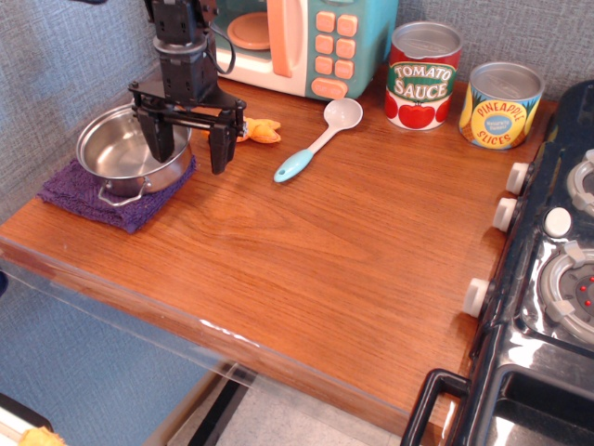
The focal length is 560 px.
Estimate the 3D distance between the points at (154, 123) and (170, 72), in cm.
5.1
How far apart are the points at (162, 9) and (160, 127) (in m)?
0.105
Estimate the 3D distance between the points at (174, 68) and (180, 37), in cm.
2.5
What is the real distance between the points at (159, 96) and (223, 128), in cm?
5.9
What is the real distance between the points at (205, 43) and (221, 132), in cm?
6.9
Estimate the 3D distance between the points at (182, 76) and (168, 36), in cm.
3.1
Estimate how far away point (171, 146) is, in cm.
50.6
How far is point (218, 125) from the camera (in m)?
0.450
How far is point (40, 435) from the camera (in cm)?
25.7
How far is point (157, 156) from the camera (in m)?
0.490
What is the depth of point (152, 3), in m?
0.406
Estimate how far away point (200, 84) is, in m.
0.448
